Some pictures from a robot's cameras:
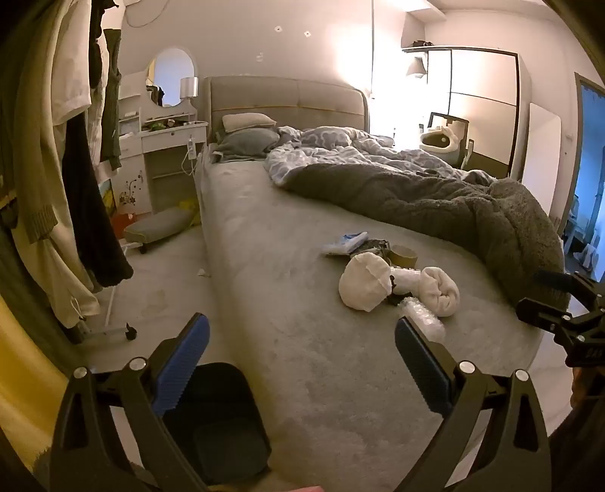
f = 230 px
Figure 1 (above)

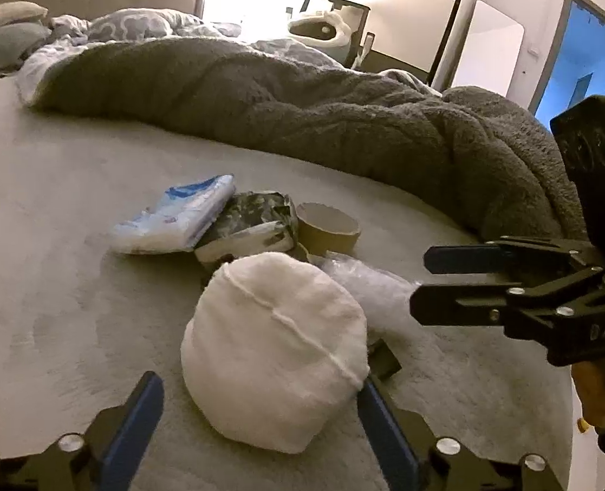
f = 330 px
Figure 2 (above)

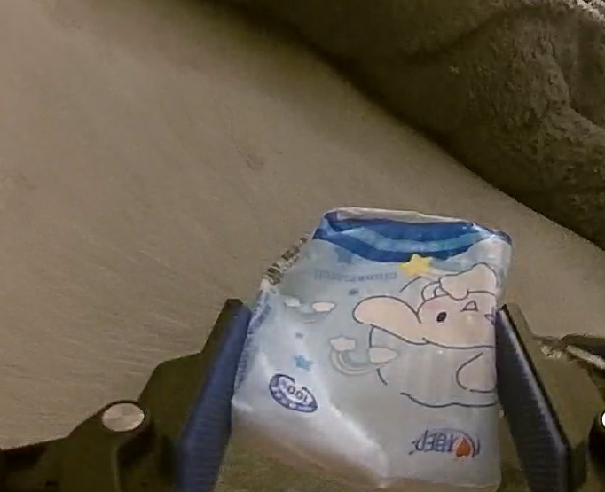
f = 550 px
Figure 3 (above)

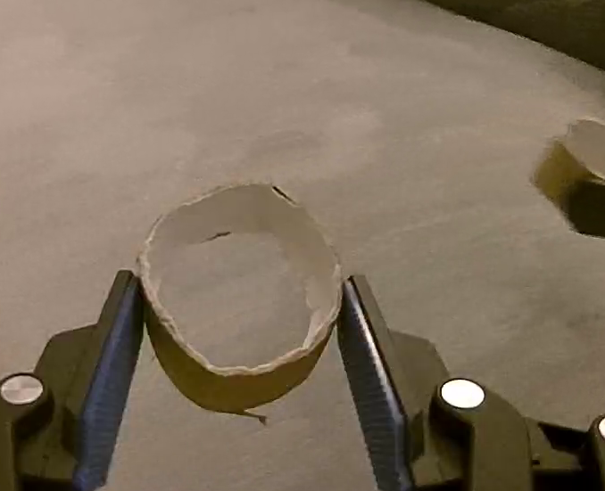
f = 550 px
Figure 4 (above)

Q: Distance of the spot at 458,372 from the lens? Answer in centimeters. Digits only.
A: 18.4
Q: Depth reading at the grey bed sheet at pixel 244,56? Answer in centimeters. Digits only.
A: 27.6
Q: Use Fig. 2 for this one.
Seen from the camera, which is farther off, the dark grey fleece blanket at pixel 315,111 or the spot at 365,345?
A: dark grey fleece blanket at pixel 315,111
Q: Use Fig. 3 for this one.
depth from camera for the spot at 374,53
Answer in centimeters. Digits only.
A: 29.2
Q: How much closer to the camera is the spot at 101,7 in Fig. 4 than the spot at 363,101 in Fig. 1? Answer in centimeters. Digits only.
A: 163.1
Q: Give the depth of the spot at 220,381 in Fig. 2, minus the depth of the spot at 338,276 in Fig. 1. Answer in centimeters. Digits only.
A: -23.5
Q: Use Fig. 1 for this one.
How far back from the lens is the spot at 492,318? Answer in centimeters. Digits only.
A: 24.8
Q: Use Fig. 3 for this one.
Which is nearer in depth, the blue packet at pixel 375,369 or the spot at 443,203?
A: blue packet at pixel 375,369
